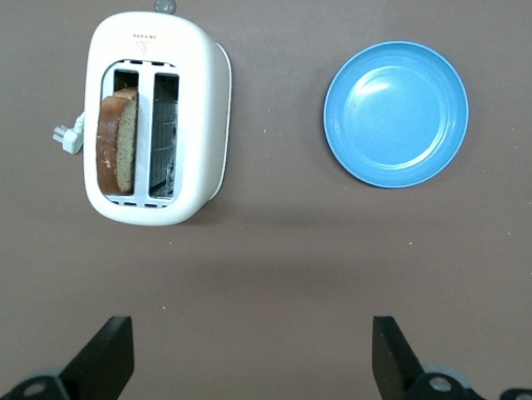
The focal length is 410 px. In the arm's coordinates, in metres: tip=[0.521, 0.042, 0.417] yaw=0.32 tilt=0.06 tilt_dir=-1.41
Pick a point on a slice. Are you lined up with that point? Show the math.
Slice: pixel (116, 130)
Going straight down, the gripper lands at: (276, 169)
Offset right in the picture ≈ -0.140 m
Offset up in the picture ≈ 0.070 m
Picture right, in the arm's axes = (cos(yaw), sin(yaw)) = (cos(0.32), sin(0.32)) = (0.949, 0.315)
Picture up, in the arm's axes = (-sin(yaw), cos(yaw)) = (-0.315, 0.949)
Move = offset right * picture right + offset up * picture up = -0.140 * (0.949, 0.315) + 0.070 * (-0.315, 0.949) = (-0.155, 0.022) m
New position = tip + move = (0.521, 0.042) + (-0.155, 0.022) = (0.366, 0.064) m
Length of the move = sqrt((-0.155)^2 + 0.022^2) = 0.157 m
Lined up (within 0.02 m)? 0.157 >= 0.02, so no
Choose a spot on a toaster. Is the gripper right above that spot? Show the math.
Toaster: pixel (161, 55)
Going straight down, the gripper lands at: (276, 169)
Offset right in the picture ≈ -0.107 m
Offset up in the picture ≈ 0.140 m
Picture right, in the arm's axes = (cos(yaw), sin(yaw)) = (cos(0.32), sin(0.32)) = (0.949, 0.315)
Picture up, in the arm's axes = (-sin(yaw), cos(yaw)) = (-0.315, 0.949)
Move = offset right * picture right + offset up * picture up = -0.107 * (0.949, 0.315) + 0.140 * (-0.315, 0.949) = (-0.146, 0.099) m
New position = tip + move = (0.521, 0.042) + (-0.146, 0.099) = (0.375, 0.141) m
Length of the move = sqrt((-0.146)^2 + 0.099^2) = 0.176 m
Lined up (within 0.02 m)? 0.176 >= 0.02, so no
